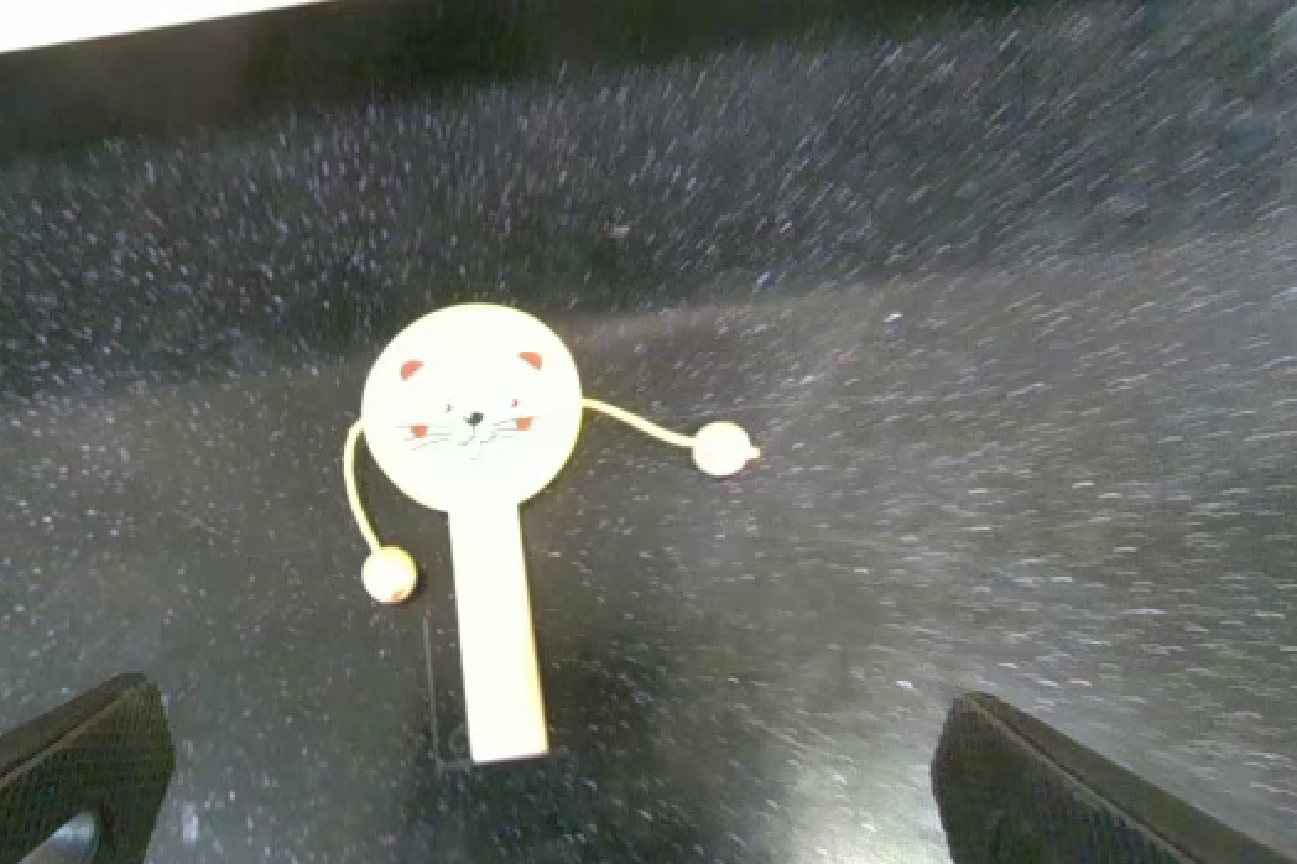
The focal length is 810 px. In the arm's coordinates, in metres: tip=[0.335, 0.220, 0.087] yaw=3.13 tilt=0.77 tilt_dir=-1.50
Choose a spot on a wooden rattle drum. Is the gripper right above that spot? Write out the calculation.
Wooden rattle drum: at (481, 533)
Where the gripper would land: (584, 689)
Error right in the picture ≈ -0.022 m
Error up in the picture ≈ 0.032 m
Picture right, in the arm's axes = (cos(yaw), sin(yaw)) = (cos(3.13), sin(3.13)) = (-1.000, 0.012)
Picture up, in the arm's axes = (-sin(yaw), cos(yaw)) = (-0.012, -1.000)
Move = error right × picture right + error up × picture up = -0.022 × (-1.000, 0.012) + 0.032 × (-0.012, -1.000) = (0.022, -0.032) m
Target = tip + move = (0.335, 0.220) + (0.022, -0.032) = (0.357, 0.188) m
Length of the move = √(0.022² + (-0.032)²) = 0.039 m
Lined up (within 0.02 m)? 0.039 ≥ 0.02, so no
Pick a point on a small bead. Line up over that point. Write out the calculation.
Small bead: at (716, 451)
Where the gripper would land: (584, 689)
Error right in the picture ≈ 0.028 m
Error up in the picture ≈ 0.051 m
Picture right, in the arm's axes = (cos(yaw), sin(yaw)) = (cos(3.13), sin(3.13)) = (-1.000, 0.012)
Picture up, in the arm's axes = (-sin(yaw), cos(yaw)) = (-0.012, -1.000)
Move = error right × picture right + error up × picture up = 0.028 × (-1.000, 0.012) + 0.051 × (-0.012, -1.000) = (-0.029, -0.051) m
Target = tip + move = (0.335, 0.220) + (-0.029, -0.051) = (0.306, 0.169) m
Length of the move = √((-0.029)² + (-0.051)²) = 0.059 m
Already lined up (within 0.02 m)? 0.059 ≥ 0.02, so no
